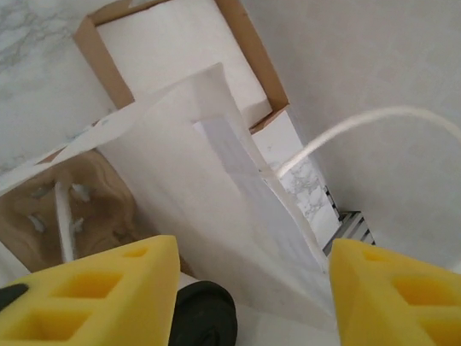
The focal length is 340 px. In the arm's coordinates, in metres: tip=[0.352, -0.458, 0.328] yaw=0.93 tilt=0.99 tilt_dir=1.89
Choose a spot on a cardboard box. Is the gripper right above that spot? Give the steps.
Cardboard box: at (87, 38)
Where the gripper would land: (51, 235)
Error right in the image ≈ 0.000 m
Error up in the image ≈ 0.199 m
Image right, in the arm's axes = (cos(yaw), sin(yaw)) = (cos(0.93), sin(0.93)) = (0.598, 0.802)
Image up, in the arm's axes = (-sin(yaw), cos(yaw)) = (-0.802, 0.598)
Move = error right * image right + error up * image up = 0.000 * (0.598, 0.802) + 0.199 * (-0.802, 0.598) = (-0.160, 0.119) m
Goal = tip + move = (0.352, -0.458) + (-0.160, 0.119) = (0.192, -0.339) m
Length of the move = sqrt((-0.160)^2 + 0.119^2) = 0.199 m
Lined up (within 0.02 m)? 0.199 >= 0.02, so no
